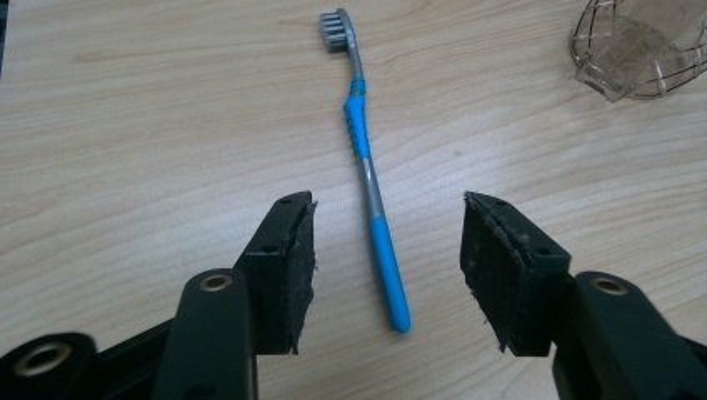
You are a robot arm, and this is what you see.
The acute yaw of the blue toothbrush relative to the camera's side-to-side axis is 78 deg.
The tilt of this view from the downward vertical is 24 deg.
